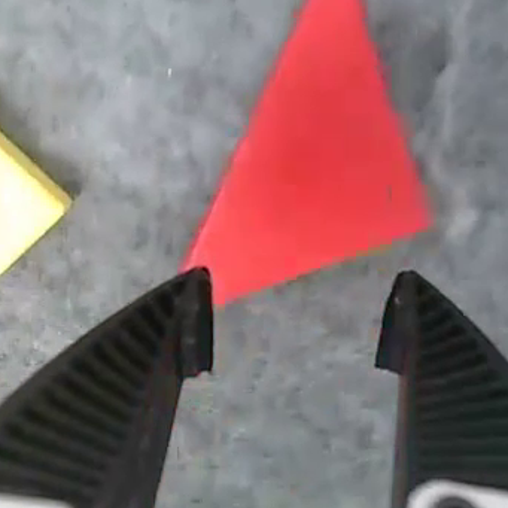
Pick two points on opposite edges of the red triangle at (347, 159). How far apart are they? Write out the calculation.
Physical size ~ 4.8 cm
Endpoints: (252, 115), (426, 196)
Size in pixels = sqrt((426 - 252)**2 + (196 - 115)**2) = 192 px
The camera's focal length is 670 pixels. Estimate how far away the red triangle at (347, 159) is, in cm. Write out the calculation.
Distance from the camera = focal length * physical size / size in pixels = 670 * 4.8 / 192 = 16.8 cm
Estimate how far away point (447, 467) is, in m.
0.083
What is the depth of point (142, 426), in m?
0.089
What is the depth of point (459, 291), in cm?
17.3
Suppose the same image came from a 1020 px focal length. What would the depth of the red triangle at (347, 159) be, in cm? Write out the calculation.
Distance from the camera = focal length * physical size / size in pixels = 1020 * 4.8 / 192 = 25.5 cm
